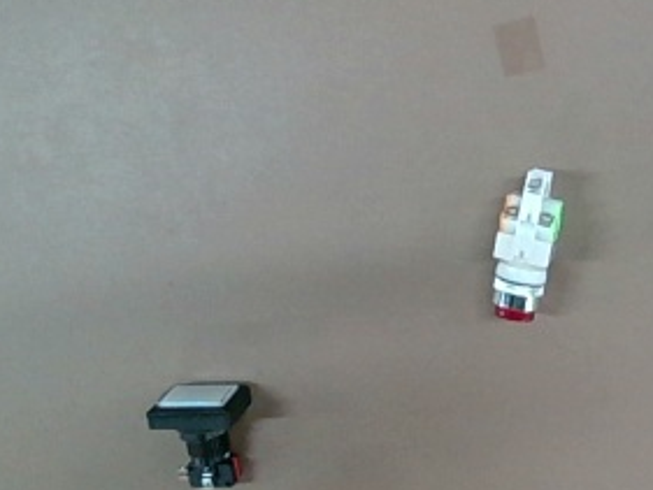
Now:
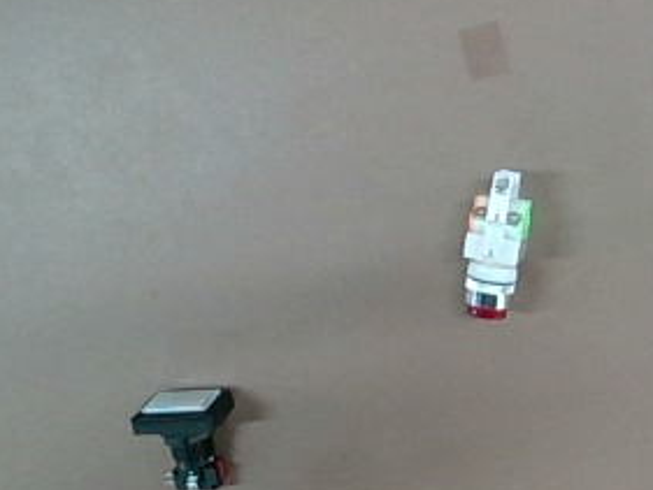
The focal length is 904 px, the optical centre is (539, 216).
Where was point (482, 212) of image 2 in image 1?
[514, 212]
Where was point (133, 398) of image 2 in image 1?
[149, 391]
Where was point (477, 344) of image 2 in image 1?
[503, 346]
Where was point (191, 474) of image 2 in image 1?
[206, 471]
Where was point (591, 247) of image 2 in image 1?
[623, 250]
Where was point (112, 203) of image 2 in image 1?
[133, 191]
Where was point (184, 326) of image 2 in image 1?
[203, 319]
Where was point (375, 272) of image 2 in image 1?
[400, 270]
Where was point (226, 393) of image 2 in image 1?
[244, 389]
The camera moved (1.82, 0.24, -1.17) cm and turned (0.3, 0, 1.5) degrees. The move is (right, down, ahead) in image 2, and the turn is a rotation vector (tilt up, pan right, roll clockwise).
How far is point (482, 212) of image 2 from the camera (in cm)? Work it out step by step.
In image 1: (514, 212)
Lens distortion: small
With the camera's turn undone = (514, 212) rotated by (-0.3, 0, -1.5) degrees = (514, 217)
Disparity in x = 514 - 482 = 32 px
Pixels from centre = 514 - 539 = -25 px
Depth = (focal length * move right - pixels from centre * move ahead) / disparity = (904 * 1.82 - (-25) * (-1.17)) / 32 = (1645.28 - 29.25) / 32 = 1616.03 / 32 = 50.5 cm
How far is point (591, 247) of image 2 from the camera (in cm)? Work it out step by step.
In image 1: (623, 250)
Lens distortion: small
With the camera's turn undone = (623, 250) rotated by (-0.3, 0, -1.5) degrees = (624, 253)
Disparity in x = 624 - 591 = 33 px
Pixels from centre = 624 - 539 = 85 px
Depth = (focal length * move right - pixels from centre * move ahead) / disparity = (904 * 1.82 - 85 * (-1.17)) / 33 = (1645.28 - (-99.45)) / 33 = 1744.73 / 33 = 52.9 cm
